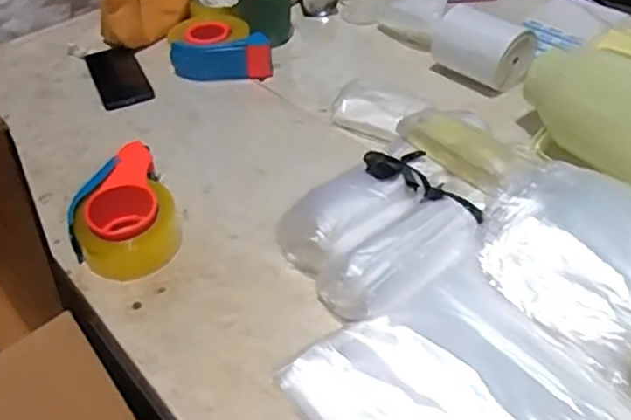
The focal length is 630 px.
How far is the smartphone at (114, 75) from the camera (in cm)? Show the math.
Edge pixels: (107, 49), (131, 105)
Real size across the line of sight ≈ 9.9 cm
Size in pixels = √((131 - 107)² + (105 - 49)²) = 61 px
Distance from the camera = focal length × real size / size in pixels = 630 × 9.9 / 61 = 102.2 cm
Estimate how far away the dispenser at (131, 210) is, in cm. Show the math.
Edge pixels: (99, 168), (150, 275)
Real size across the line of sight ≈ 13.4 cm
Size in pixels = √((150 - 99)² + (275 - 168)²) = 119 px
Distance from the camera = focal length × real size / size in pixels = 630 × 13.4 / 119 = 70.9 cm
